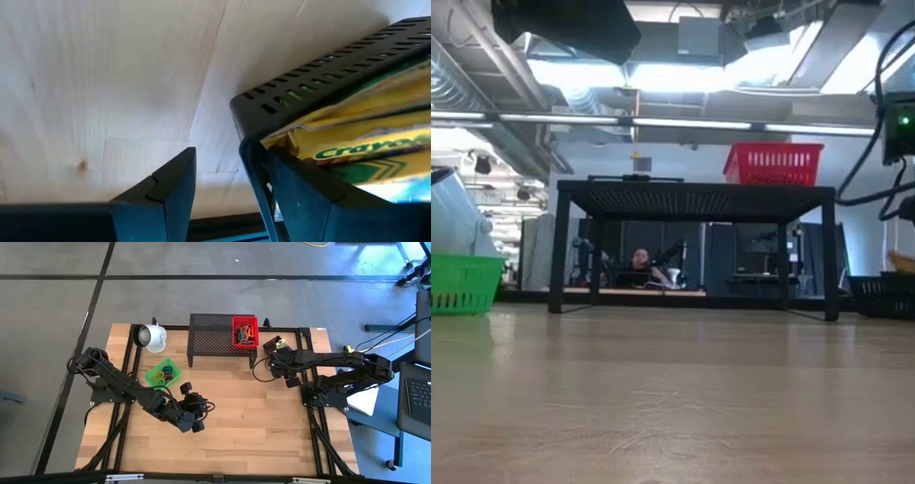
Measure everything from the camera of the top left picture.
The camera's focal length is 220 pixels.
how far ahead of the gripper tips is the black slotted basket at x=316, y=83 along its axis
Answer:
0.7 cm along the approach axis.
Does the direction the gripper faces take it within 2 cm of the black slotted basket at x=316, y=83?
Answer:
No
